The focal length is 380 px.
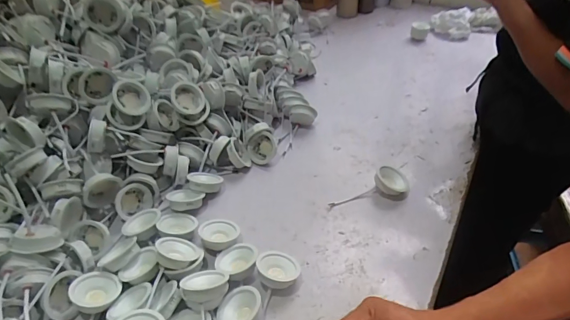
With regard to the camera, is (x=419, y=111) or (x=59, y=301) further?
(x=419, y=111)

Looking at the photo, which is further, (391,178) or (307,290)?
(391,178)

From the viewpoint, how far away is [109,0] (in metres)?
0.784

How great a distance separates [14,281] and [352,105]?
795 millimetres

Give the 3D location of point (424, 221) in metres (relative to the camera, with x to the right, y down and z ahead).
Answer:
(0.260, 0.114, 0.692)

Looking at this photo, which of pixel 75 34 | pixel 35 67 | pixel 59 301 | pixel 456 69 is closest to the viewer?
pixel 59 301

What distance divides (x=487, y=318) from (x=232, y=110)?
2.233 feet

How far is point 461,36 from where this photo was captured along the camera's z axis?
1206 millimetres

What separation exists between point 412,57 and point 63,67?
94.6 centimetres

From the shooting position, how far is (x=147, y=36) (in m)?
0.883

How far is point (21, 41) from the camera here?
0.760 m

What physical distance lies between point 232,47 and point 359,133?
41.5cm

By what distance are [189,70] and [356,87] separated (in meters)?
0.468

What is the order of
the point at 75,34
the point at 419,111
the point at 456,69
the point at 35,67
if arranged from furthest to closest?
1. the point at 456,69
2. the point at 419,111
3. the point at 75,34
4. the point at 35,67

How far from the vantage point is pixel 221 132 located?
81.5cm

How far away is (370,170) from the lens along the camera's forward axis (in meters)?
0.801

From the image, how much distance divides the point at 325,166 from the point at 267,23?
491 mm

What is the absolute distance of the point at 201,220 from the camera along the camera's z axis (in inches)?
27.80

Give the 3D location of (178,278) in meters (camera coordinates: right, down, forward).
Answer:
(-0.168, 0.188, 0.600)

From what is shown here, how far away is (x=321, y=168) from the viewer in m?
0.808

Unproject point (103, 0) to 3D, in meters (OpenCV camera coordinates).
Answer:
(-0.373, -0.329, 0.784)

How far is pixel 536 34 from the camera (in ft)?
1.958

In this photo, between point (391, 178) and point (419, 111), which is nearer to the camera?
point (391, 178)
